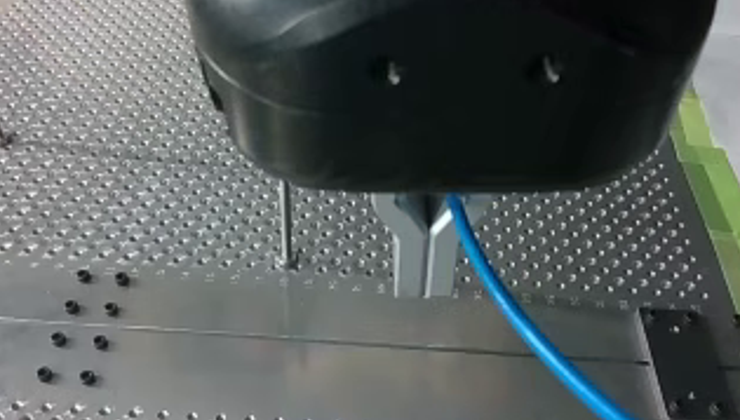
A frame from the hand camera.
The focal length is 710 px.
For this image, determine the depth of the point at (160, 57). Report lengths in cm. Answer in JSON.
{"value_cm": 78.2}
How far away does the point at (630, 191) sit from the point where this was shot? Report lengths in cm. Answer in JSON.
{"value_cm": 68.2}
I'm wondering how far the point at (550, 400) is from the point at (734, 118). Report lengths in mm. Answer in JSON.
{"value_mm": 431}
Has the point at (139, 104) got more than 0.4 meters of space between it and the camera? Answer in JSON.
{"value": true}
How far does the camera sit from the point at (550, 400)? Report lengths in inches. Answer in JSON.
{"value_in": 20.5}
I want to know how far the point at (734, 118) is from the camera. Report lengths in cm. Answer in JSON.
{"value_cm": 77.2}
